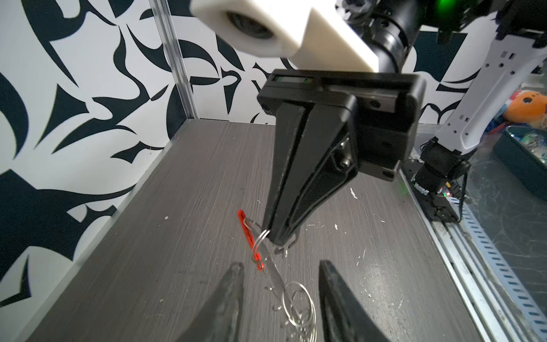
How far back from the lens is point [224, 127] in inches?
27.4
Which has more distance from the camera: point [301, 132] or point [215, 281]?
point [215, 281]
Am I right that point [179, 21] is closer to the camera than point [177, 209], or not?
no
What distance separates point [506, 48] from the camera in inches?
11.6
